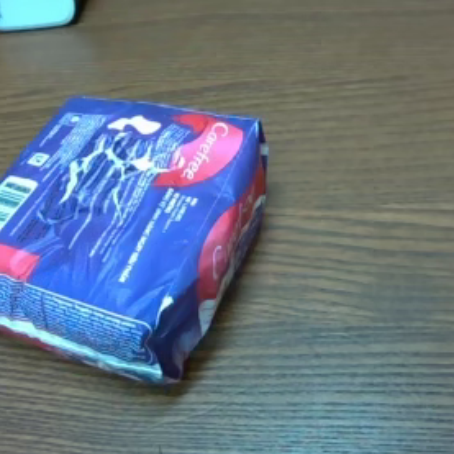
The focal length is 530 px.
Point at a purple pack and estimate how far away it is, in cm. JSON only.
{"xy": [90, 258], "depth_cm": 21.5}
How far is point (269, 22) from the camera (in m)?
0.437
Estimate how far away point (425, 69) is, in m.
0.366
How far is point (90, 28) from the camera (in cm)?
46.9
